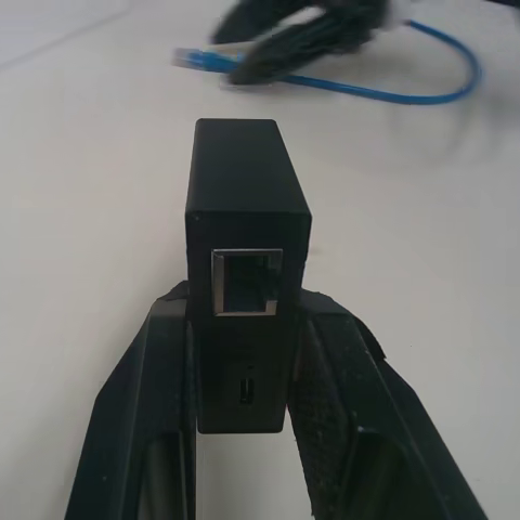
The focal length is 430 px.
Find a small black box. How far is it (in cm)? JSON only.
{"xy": [247, 210], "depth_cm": 6.9}
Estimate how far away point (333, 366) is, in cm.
6.6
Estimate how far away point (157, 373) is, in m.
0.066
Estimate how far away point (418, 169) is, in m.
0.260
